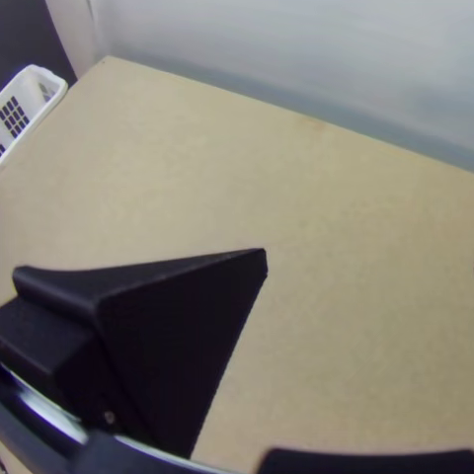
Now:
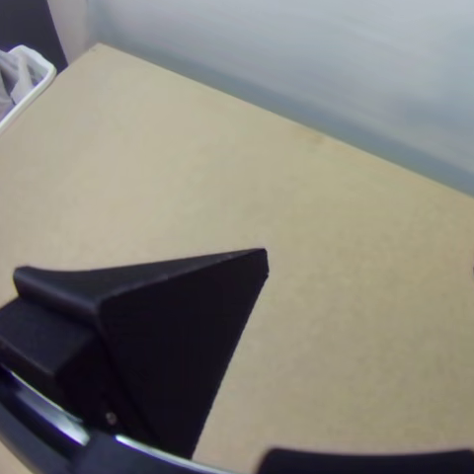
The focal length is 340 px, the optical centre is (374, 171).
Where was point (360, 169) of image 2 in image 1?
[361, 155]
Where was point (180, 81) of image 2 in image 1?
[186, 86]
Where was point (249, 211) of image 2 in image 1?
[256, 201]
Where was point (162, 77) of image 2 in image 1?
[169, 83]
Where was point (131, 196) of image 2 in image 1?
[145, 195]
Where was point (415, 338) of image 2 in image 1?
[418, 314]
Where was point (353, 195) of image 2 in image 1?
[354, 180]
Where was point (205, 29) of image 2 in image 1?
[208, 34]
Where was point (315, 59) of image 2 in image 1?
[314, 55]
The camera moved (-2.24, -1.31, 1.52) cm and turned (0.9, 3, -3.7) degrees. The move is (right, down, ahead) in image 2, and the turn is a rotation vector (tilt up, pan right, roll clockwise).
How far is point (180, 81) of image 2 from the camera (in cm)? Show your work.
In image 1: (186, 86)
Lens distortion: too large to triangulate
Depth ~ 48.9 cm
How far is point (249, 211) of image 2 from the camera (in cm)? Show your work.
In image 1: (256, 201)
Lens distortion: too large to triangulate
Depth ~ 36.9 cm
